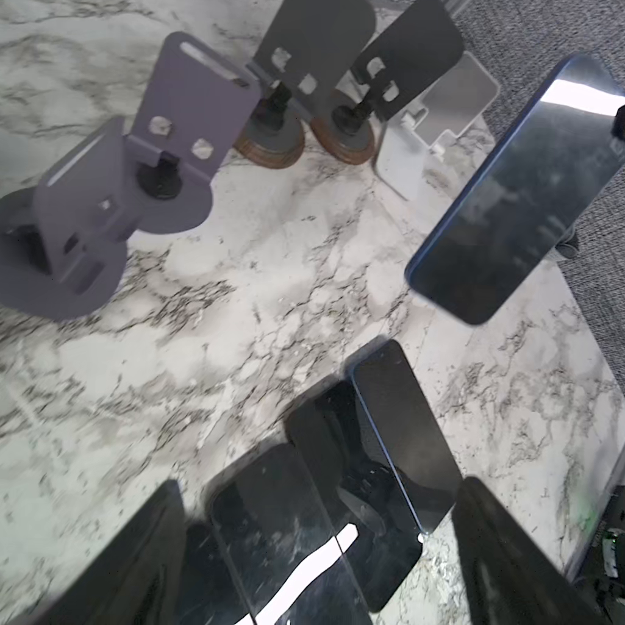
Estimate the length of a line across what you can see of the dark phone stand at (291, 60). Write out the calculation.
True size ≈ 7.0 cm
Opposite edges: (260, 43), (335, 85)
Size in the image = sqrt((335 - 260)^2 + (85 - 43)^2) = 86 px
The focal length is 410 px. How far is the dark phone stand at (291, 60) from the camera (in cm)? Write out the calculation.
Distance from the camera = focal length * true size / size in the image = 410 * 7.0 / 86 = 33.4 cm
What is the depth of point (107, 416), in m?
0.249
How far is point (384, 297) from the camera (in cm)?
41.9
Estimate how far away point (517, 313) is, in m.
0.548
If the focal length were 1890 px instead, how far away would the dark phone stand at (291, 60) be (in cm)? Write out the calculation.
Distance from the camera = focal length * true size / size in the image = 1890 * 7.0 / 86 = 153.8 cm
